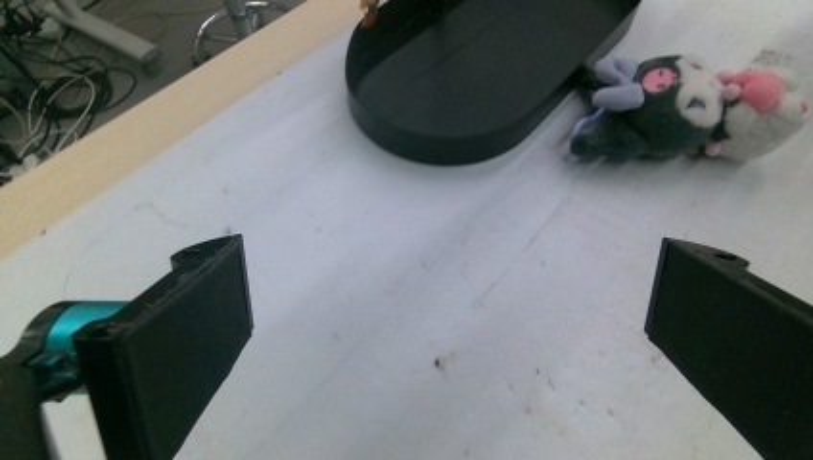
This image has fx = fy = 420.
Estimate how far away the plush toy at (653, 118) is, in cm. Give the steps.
True size ≈ 6.2 cm
Edge pixels: (652, 60), (655, 156)
Size in pixels = sqrt((655 - 652)^2 + (156 - 60)^2) = 96 px
Depth = focal length * true size / size in pixels = 420 * 6.2 / 96 = 27.1 cm
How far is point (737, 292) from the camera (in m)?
0.073
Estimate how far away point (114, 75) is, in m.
1.285
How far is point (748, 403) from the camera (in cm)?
7.1
